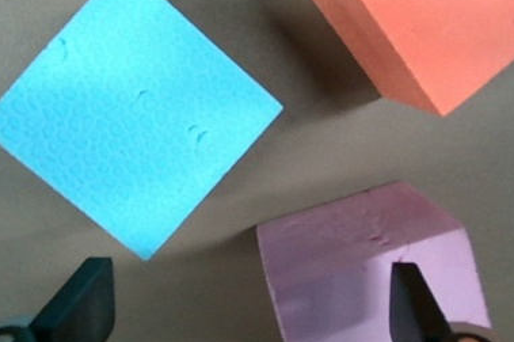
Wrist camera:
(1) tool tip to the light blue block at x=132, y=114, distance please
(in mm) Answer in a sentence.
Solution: The gap from the gripper tips to the light blue block at x=132, y=114 is around 68 mm.
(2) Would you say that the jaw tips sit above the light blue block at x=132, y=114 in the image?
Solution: No.
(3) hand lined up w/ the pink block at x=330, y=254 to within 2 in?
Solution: yes
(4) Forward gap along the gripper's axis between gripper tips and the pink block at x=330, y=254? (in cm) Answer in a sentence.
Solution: Moving straight along its axis, the tool tip reaches the level of the pink block at x=330, y=254 after 0.7 cm.
